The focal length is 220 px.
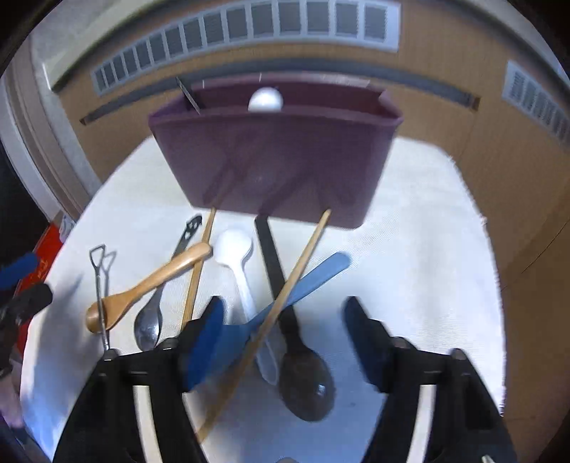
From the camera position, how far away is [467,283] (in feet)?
0.44

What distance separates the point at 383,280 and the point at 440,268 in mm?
56

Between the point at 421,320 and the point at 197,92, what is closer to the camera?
the point at 421,320

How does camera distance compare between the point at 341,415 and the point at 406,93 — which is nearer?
the point at 341,415

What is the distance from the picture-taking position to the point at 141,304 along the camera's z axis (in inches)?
5.95

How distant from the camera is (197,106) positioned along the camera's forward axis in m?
0.17

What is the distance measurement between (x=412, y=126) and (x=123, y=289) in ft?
1.39

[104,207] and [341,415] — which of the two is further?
[104,207]

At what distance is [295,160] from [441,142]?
0.30m

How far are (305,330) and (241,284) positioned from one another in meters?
0.06

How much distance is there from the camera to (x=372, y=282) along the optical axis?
152 millimetres

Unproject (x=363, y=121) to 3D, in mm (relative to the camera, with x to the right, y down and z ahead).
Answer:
(43, -65, 101)

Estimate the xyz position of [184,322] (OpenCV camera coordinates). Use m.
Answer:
(-0.072, 0.059, 0.140)

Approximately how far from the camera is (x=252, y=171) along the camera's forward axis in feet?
0.50

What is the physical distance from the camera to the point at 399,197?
0.660 feet

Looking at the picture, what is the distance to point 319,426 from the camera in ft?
0.32

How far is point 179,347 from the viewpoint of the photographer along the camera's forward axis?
73 mm

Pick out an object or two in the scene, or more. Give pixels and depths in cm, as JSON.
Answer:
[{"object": "dark spoon", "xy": [303, 367], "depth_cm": 12.0}, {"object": "steel spoon", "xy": [150, 321], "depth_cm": 14.1}, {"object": "blue spoon", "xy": [303, 285], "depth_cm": 15.1}, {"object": "wooden spoon", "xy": [150, 285], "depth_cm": 15.4}, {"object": "maroon utensil holder", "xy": [278, 157], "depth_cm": 13.7}, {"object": "white spoon", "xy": [239, 264], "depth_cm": 16.7}]
